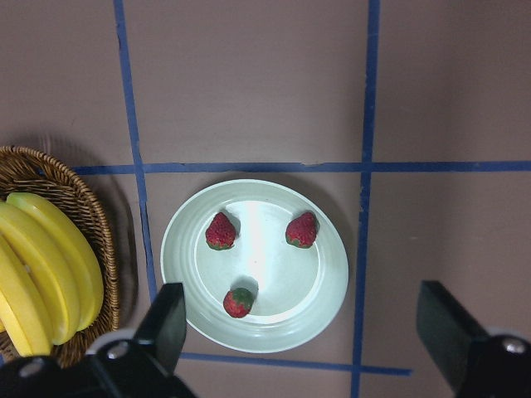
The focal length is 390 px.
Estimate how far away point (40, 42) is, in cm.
39.4
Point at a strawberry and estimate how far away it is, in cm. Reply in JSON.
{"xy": [220, 234], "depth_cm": 38.7}
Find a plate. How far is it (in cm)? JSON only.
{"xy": [301, 282], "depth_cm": 41.3}
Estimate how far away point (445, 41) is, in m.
0.34
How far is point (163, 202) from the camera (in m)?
0.42
